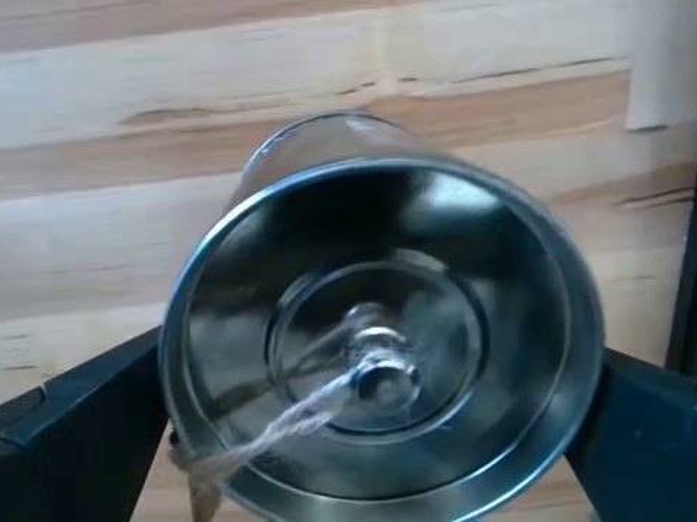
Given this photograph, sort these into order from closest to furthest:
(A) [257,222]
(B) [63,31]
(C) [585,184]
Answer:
1. (A) [257,222]
2. (B) [63,31]
3. (C) [585,184]

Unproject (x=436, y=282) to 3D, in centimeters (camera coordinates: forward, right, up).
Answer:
(8.1, 1.5, -0.4)

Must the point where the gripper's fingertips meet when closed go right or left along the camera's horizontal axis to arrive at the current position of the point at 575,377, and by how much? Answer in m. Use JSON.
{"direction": "right", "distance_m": 0.036}

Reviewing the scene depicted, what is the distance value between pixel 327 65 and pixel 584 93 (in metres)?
0.08

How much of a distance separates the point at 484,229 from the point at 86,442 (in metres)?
0.07

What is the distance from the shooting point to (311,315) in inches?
3.15

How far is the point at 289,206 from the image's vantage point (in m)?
0.07

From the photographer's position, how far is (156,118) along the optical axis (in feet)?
0.47

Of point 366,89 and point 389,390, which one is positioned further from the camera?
point 366,89

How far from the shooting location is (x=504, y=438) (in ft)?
0.29

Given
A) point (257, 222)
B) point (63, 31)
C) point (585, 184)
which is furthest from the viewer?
point (585, 184)

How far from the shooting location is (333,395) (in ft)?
0.27

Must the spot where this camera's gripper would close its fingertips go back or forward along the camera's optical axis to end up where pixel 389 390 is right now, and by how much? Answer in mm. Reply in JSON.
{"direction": "back", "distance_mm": 31}

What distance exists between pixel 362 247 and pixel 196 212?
9.3 centimetres

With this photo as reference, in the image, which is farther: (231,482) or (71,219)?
(71,219)

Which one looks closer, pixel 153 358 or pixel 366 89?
pixel 153 358

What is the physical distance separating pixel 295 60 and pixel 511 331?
10.2 centimetres

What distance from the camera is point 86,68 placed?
0.13m

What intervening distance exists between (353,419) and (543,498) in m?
0.17

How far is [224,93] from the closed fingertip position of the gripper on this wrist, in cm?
8.7

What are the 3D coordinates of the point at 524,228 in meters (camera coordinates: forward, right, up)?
(0.078, 0.028, 0.005)

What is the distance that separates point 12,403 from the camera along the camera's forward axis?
65 millimetres

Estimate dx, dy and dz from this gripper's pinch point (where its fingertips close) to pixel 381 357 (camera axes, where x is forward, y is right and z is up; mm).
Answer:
(-32, 2, 3)

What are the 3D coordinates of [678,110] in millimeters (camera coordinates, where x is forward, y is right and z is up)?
(160, 107, 49)

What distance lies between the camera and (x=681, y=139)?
0.16 m

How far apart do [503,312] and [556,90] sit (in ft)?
0.33

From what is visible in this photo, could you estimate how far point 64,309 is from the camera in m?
0.16
